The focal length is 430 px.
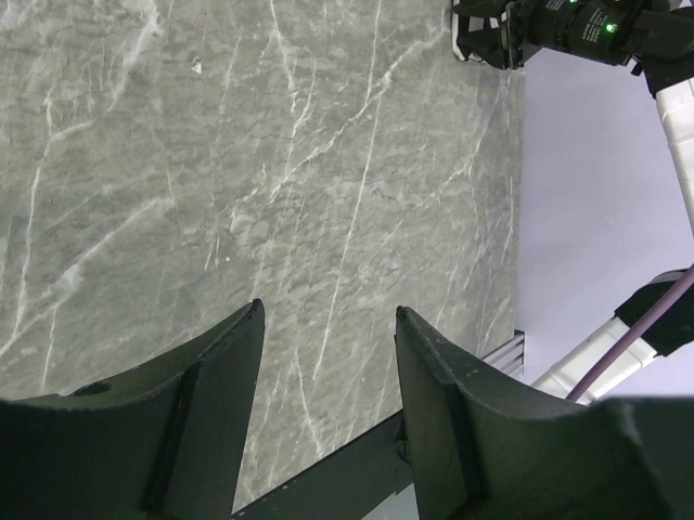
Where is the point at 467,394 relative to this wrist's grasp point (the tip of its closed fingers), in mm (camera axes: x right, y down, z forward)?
(27, 5, -76)

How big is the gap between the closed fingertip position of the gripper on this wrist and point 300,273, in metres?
0.292

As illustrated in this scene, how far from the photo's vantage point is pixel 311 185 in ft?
1.424

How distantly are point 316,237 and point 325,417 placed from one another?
0.210m

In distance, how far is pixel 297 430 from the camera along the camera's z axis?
1.514 ft

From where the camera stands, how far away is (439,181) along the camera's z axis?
0.588m

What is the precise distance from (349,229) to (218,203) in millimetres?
162

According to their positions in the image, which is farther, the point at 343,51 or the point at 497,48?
the point at 497,48

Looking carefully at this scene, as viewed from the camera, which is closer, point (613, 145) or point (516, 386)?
point (516, 386)

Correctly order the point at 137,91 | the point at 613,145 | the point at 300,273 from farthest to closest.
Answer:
the point at 613,145
the point at 300,273
the point at 137,91

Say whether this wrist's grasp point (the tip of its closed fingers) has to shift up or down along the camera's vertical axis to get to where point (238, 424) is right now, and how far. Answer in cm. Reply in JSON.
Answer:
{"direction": "down", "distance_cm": 2.7}

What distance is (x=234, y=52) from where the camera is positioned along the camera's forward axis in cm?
35.8

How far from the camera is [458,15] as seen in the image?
55.6 centimetres

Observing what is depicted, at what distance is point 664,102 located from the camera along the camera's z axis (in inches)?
15.60

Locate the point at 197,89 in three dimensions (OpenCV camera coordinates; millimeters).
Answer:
(-119, -140, 340)

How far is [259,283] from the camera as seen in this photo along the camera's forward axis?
405 millimetres

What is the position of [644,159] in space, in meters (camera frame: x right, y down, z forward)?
(0.463, -0.159, 0.649)

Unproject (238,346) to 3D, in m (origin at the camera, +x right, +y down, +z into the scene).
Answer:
(-0.029, 0.023, 0.115)

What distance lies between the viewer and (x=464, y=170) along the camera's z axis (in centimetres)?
62.9

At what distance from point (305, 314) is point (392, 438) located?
0.252 m

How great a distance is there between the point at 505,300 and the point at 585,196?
22.4 centimetres

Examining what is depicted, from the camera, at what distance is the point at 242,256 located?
0.389 meters

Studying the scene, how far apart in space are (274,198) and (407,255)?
0.218 meters

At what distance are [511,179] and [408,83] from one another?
1.035ft

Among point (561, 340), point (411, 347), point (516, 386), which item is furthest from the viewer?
point (561, 340)

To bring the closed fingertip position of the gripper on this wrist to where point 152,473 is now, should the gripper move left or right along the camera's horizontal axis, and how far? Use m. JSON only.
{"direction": "left", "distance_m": 0.025}

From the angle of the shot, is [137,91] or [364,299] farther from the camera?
[364,299]
